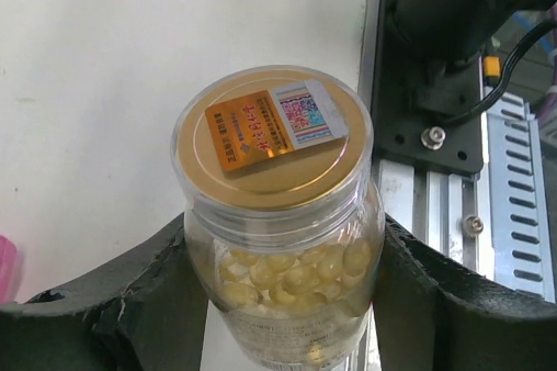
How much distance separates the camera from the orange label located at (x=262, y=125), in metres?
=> 0.082 m
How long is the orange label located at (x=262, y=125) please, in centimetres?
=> 2.4 cm
